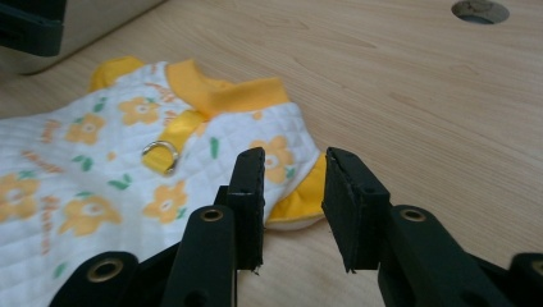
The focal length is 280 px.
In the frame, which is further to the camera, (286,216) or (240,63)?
(240,63)

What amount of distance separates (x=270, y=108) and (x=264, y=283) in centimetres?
10.2

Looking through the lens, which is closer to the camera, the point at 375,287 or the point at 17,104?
the point at 375,287

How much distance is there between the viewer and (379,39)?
0.258 m

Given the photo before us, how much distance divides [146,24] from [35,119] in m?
0.162

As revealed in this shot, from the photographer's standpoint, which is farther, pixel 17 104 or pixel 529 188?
pixel 17 104

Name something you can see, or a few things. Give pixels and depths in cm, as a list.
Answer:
- collar [224, 94]: 18.9 cm

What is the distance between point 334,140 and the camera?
0.193m

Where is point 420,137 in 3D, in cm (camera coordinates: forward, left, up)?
(18.7, -10.2, 1.1)

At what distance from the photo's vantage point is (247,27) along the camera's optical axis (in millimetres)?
292

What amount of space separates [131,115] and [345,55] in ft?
0.604

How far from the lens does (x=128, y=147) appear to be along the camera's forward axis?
7.39 inches

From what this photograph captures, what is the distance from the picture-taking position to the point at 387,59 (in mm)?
239

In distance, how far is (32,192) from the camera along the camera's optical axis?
163 mm

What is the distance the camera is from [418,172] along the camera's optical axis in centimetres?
17.2

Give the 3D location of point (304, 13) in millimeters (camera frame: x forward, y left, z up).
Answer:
(298, -36, 152)

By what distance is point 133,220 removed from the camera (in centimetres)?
16.4

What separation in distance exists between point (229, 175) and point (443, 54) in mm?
213
